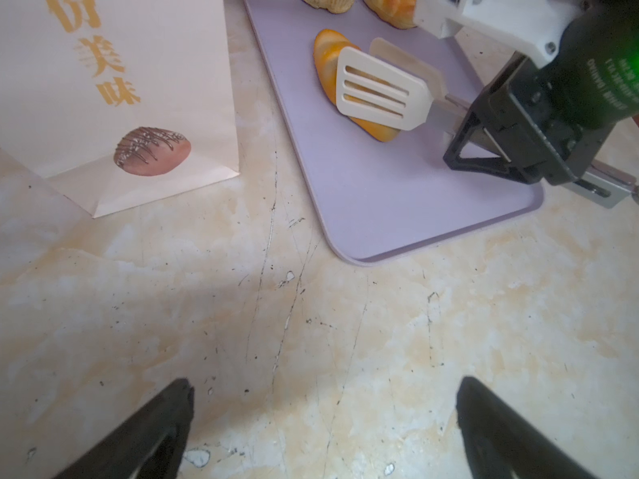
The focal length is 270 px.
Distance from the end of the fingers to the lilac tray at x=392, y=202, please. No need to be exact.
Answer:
20 centimetres
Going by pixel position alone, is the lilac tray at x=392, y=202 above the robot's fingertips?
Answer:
yes
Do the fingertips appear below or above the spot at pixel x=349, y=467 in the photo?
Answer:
above
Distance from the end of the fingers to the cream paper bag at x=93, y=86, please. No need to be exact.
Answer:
16 centimetres
